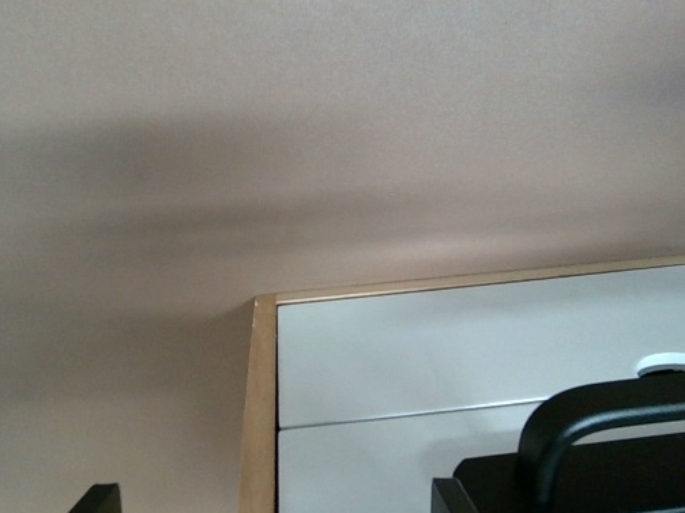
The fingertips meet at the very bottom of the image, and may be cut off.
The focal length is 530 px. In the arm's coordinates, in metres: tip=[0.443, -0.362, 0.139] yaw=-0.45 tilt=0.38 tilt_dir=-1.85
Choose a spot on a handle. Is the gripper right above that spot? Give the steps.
Handle: pixel (583, 411)
Spot straight below the gripper: (275, 290)
Error right in the image ≈ 0.086 m
Error up in the image ≈ 0.031 m (as if seen from straight overhead; perspective puts the point's pixel below the landing spot)
Image right, in the arm's axes = (cos(yaw), sin(yaw)) = (cos(-0.45), sin(-0.45)) = (0.900, -0.435)
Image up, in the arm's axes = (-sin(yaw), cos(yaw)) = (0.435, 0.900)
Move = error right × image right + error up × image up = 0.086 × (0.900, -0.435) + 0.031 × (0.435, 0.900) = (0.091, -0.010) m
New position = tip + move = (0.443, -0.362) + (0.091, -0.010) = (0.534, -0.372) m
Length of the move = √(0.091² + (-0.010)²) = 0.092 m
Lined up (within 0.02 m)? 0.092 ≥ 0.02, so no
